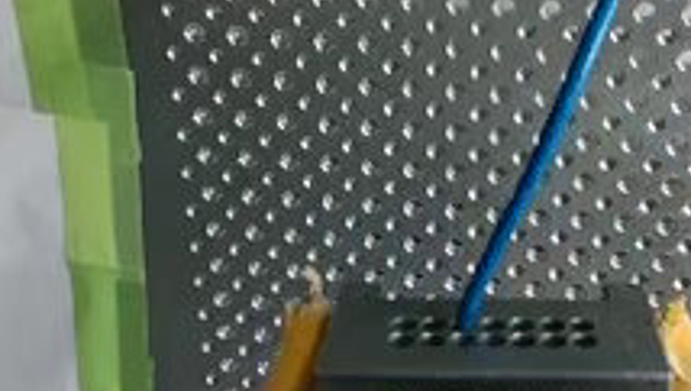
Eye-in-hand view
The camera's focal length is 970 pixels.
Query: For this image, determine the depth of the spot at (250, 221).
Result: About 48.8 cm
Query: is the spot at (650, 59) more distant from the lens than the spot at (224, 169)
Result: No
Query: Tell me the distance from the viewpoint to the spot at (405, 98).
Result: About 44.1 cm
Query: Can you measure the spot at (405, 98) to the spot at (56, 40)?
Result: About 16.3 cm
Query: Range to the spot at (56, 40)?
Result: About 47.1 cm
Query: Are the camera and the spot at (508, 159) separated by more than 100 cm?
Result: No
